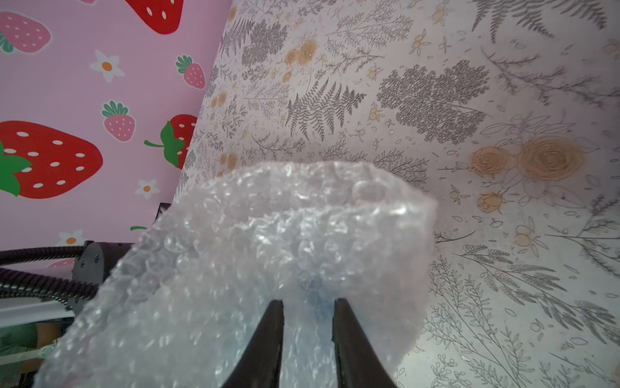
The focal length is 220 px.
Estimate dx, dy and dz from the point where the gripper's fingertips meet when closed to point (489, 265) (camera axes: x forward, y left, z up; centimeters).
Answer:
(11.4, -17.6, -1.7)

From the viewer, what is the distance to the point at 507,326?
196 millimetres

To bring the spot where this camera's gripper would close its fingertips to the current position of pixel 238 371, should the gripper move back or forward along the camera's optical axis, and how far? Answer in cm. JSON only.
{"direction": "back", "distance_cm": 3.4}

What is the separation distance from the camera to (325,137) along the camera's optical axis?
35.0 centimetres

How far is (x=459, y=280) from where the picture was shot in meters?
0.221

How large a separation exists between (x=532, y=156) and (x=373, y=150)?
15.4 centimetres

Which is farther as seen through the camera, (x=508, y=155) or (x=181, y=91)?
(x=181, y=91)

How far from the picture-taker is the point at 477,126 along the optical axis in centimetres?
23.0

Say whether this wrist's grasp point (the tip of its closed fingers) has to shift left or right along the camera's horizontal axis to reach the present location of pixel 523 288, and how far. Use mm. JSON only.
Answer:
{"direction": "right", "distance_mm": 193}

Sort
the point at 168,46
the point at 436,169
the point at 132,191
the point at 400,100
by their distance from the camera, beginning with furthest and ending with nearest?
the point at 132,191 > the point at 168,46 > the point at 400,100 > the point at 436,169

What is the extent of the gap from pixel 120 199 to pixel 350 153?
2.293ft

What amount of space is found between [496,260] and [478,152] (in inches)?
3.98

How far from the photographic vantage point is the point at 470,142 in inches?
9.14

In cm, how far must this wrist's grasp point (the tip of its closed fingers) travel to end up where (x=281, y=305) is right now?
1.4

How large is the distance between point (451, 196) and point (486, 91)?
10.9cm

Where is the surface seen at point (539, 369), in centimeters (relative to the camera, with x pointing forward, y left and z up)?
(18.1, -19.5, -13.9)

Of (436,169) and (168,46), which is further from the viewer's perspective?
(168,46)

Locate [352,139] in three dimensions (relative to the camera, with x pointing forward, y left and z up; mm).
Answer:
(320, -68, 69)

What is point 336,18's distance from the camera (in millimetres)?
372

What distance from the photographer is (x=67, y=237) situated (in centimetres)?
58.6

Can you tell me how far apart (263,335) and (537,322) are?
24.7cm

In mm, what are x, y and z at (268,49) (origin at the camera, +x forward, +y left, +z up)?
(481, 83, 290)

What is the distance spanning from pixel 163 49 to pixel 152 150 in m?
0.268

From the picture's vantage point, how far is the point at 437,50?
266mm

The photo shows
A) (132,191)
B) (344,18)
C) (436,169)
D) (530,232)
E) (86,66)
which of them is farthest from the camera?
(132,191)

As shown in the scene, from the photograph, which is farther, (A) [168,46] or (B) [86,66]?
(A) [168,46]

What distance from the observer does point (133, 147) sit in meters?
0.623
